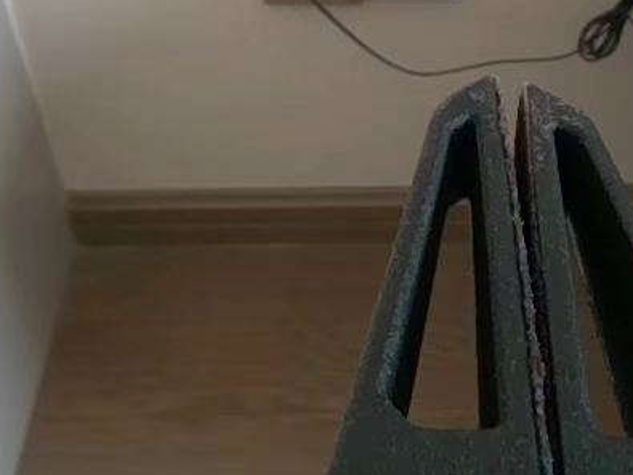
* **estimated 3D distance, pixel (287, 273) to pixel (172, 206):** 135 millimetres.
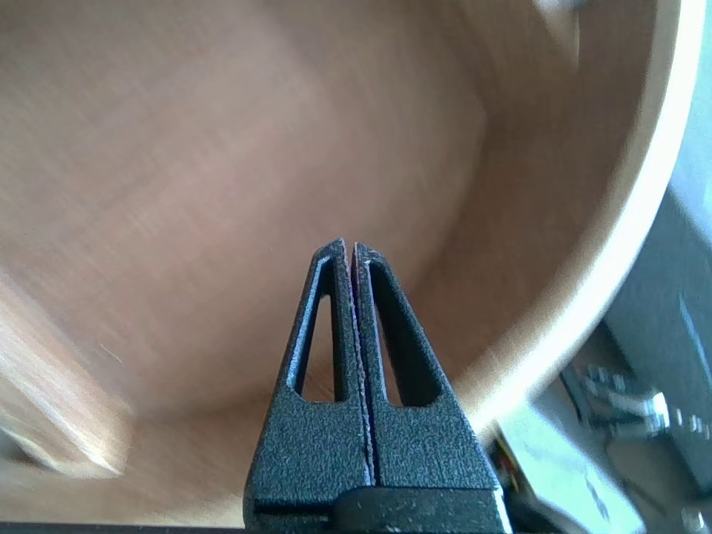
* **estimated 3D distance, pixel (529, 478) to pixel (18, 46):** 585 millimetres.
